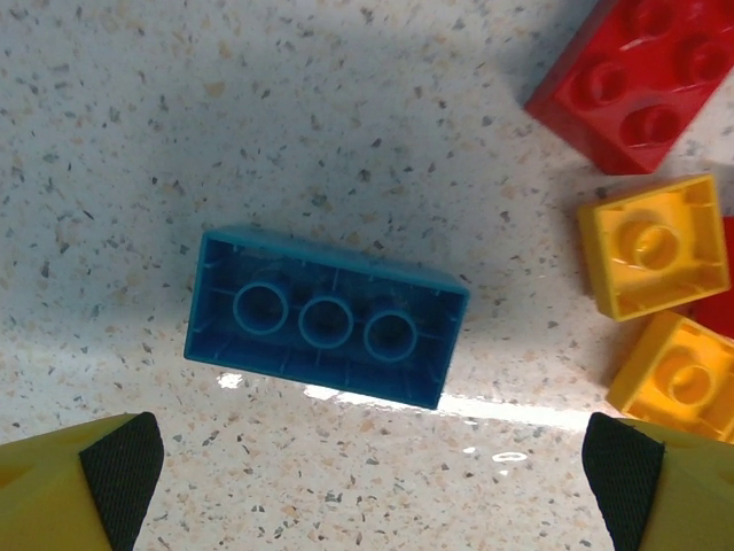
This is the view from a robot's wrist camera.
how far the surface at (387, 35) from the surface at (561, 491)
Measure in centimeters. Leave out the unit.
14.7

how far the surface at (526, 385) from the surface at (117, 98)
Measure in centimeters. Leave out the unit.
14.2

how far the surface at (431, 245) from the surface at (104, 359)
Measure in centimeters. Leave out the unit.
10.2

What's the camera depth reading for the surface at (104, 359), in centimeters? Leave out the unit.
13.1

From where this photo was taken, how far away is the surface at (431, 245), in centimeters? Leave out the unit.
12.7

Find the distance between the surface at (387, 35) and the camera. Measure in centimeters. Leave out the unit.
11.6

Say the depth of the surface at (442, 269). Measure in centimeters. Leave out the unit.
12.8

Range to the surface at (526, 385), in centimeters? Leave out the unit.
13.6

